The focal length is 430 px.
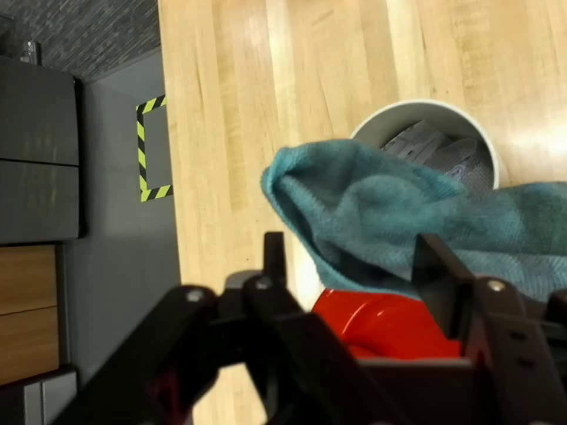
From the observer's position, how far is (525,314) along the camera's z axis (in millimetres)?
111

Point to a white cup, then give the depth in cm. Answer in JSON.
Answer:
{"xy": [429, 112], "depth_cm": 29.6}

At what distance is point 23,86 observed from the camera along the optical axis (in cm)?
219.5

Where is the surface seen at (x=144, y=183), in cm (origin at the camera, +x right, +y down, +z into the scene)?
(-66.6, -13.7, 205.7)

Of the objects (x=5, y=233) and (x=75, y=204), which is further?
(x=75, y=204)

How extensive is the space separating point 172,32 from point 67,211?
2.021 metres

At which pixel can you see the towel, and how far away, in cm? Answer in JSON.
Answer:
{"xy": [397, 219], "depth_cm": 19.5}

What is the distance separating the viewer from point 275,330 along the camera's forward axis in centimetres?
9.6

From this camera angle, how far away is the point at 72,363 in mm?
2407

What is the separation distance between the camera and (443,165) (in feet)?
1.107

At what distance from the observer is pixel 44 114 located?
89.23 inches

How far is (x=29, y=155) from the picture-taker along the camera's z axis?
2184 millimetres

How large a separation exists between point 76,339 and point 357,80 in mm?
2441

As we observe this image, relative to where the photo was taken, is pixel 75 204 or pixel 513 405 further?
pixel 75 204

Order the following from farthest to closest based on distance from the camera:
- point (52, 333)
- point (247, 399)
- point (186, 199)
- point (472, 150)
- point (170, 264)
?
point (52, 333)
point (170, 264)
point (186, 199)
point (247, 399)
point (472, 150)

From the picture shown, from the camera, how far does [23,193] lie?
2.140 metres

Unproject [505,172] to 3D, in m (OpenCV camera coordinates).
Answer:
(0.177, -0.032, 0.352)

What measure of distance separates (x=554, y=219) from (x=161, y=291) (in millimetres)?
1934

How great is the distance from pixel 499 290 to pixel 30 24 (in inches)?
128.66
